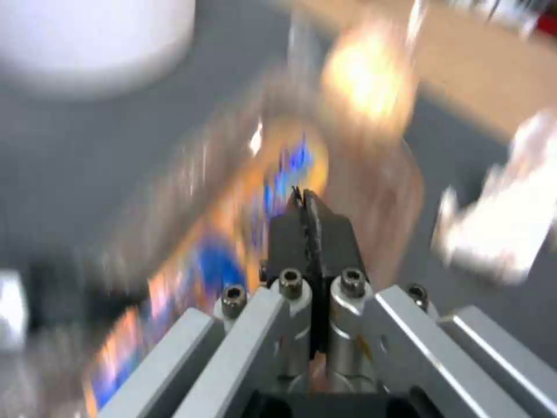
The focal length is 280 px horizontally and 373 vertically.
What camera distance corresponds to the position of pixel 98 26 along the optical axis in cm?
22.2

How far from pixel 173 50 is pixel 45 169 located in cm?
13.7

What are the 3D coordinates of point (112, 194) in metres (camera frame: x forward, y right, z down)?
(0.183, -0.109, -0.006)

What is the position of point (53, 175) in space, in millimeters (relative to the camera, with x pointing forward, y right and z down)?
(188, -151, -16)

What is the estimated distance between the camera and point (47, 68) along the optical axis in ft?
0.777

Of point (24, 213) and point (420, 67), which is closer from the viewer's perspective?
point (24, 213)

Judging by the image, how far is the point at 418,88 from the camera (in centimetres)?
27.1

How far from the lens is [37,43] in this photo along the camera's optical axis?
224 millimetres

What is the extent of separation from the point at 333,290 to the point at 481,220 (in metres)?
0.131

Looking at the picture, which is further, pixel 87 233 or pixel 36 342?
pixel 87 233

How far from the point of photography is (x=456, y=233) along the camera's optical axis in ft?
0.577

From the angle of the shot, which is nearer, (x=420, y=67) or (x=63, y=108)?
(x=63, y=108)

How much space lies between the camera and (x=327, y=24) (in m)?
0.322

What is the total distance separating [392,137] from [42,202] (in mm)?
243

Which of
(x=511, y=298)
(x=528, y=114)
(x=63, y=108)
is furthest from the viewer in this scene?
(x=528, y=114)

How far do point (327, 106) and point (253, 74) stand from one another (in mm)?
80

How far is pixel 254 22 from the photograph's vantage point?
0.312m

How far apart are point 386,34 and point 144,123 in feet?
0.611

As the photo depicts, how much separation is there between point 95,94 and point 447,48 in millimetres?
362

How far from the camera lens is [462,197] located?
20.4 centimetres

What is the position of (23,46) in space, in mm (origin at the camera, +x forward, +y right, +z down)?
(228, -207, -98)

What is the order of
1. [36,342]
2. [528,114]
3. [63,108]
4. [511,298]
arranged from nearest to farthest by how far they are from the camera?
[36,342]
[511,298]
[63,108]
[528,114]

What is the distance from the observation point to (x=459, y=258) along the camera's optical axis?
0.176 meters
